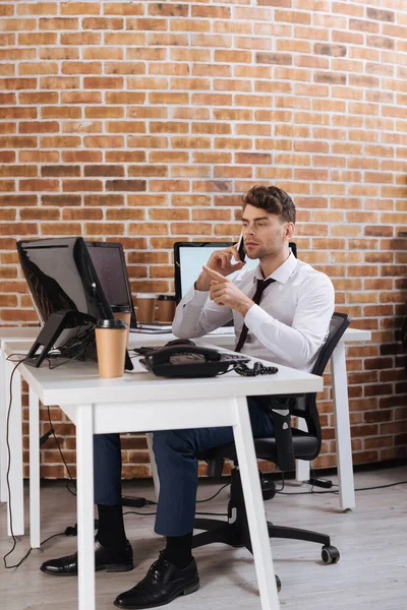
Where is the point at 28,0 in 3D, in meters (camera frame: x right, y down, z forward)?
(-0.84, -1.46, 3.47)

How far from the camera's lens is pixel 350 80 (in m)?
3.77

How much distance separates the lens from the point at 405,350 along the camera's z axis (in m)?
3.95

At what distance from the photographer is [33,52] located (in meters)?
3.50

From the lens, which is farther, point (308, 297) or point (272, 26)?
point (272, 26)

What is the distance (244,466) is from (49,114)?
7.69ft

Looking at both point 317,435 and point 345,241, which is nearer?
point 317,435

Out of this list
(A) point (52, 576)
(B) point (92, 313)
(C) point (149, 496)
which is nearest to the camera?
(B) point (92, 313)

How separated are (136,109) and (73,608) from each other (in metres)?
2.32

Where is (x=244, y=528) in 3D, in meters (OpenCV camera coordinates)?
(0.14, 0.78, 2.51)

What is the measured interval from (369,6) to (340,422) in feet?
7.10

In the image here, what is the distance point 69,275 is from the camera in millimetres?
1965

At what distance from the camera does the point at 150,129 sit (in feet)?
11.7

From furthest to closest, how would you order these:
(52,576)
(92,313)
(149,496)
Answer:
(149,496) → (52,576) → (92,313)

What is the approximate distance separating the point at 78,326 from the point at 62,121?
1693 millimetres

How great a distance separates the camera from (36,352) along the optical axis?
236 centimetres

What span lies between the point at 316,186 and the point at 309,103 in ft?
1.40

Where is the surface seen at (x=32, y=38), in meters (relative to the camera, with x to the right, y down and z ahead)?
(-0.83, -1.29, 3.49)

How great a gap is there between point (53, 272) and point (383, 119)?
2.44 metres

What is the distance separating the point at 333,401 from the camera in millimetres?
3439

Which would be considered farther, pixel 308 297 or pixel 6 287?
pixel 6 287

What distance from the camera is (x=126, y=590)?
90.4 inches

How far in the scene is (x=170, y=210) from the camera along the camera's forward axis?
360 centimetres
